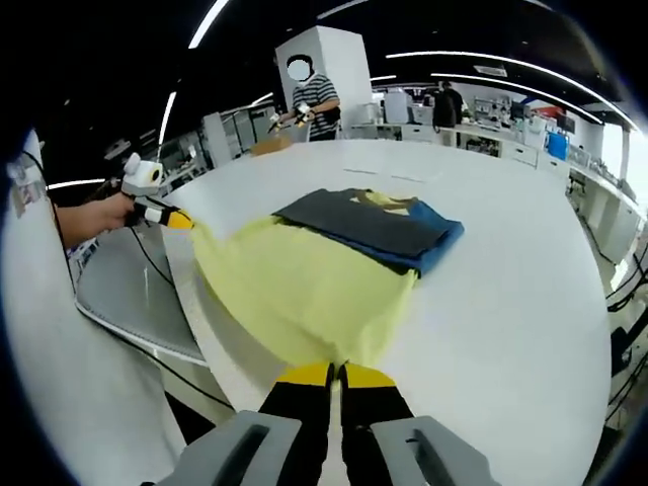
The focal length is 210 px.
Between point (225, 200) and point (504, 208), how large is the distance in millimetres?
779

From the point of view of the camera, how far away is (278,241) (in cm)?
35.5

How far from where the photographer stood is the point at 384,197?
0.409 metres

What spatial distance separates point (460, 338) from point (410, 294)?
76 millimetres

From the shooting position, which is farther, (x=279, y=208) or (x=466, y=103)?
(x=466, y=103)

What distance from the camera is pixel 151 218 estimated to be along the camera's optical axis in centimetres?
26.3

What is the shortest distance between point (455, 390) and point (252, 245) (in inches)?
14.14

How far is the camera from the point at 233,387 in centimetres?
16.8

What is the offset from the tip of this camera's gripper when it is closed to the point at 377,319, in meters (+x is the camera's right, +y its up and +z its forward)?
(0.034, -0.003, 0.075)

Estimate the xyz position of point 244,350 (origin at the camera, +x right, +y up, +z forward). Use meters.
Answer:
(-0.092, -0.096, 0.201)

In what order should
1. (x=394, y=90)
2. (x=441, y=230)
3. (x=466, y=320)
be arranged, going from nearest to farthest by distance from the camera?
(x=466, y=320) < (x=441, y=230) < (x=394, y=90)

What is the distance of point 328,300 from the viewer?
23.9 centimetres

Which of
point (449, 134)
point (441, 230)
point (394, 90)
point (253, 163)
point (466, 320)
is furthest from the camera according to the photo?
point (449, 134)

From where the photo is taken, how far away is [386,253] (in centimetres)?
27.7

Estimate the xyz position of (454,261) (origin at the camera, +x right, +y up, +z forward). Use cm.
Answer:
(16.3, -0.2, 25.2)

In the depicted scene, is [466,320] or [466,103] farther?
[466,103]

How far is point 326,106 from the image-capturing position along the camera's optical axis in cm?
138.2

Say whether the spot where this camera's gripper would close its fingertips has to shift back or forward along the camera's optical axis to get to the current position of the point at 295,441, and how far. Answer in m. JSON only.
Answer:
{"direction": "back", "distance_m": 0.082}

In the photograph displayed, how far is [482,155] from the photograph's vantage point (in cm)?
69.5

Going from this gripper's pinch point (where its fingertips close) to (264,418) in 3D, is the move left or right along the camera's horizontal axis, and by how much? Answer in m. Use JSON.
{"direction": "left", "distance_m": 0.033}

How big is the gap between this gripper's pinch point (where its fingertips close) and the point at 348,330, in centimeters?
7.6

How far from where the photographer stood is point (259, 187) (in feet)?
2.139

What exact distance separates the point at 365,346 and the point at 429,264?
12.9 centimetres

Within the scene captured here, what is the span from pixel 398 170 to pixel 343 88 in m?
2.827

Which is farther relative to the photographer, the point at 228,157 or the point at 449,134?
the point at 228,157

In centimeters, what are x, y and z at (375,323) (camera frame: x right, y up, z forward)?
(4.3, -6.1, 20.0)

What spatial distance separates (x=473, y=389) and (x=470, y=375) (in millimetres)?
14
